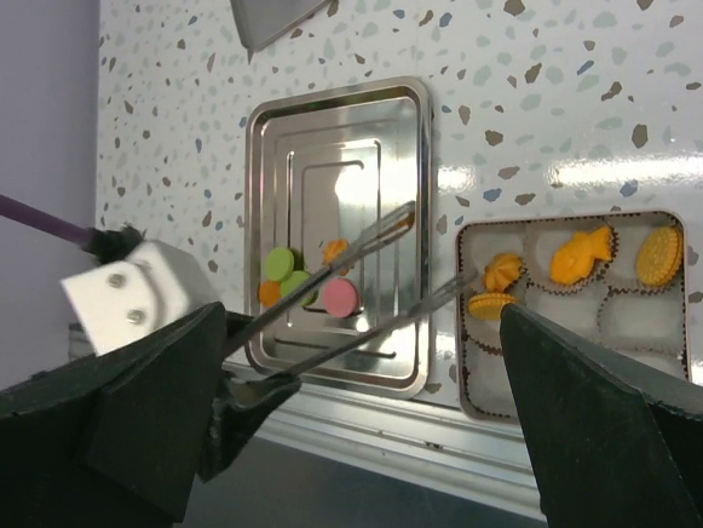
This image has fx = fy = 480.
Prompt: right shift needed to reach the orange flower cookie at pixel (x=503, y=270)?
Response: yes

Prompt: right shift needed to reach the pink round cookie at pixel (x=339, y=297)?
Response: no

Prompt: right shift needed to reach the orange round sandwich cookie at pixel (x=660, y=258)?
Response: yes

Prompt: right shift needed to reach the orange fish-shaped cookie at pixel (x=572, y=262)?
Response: yes

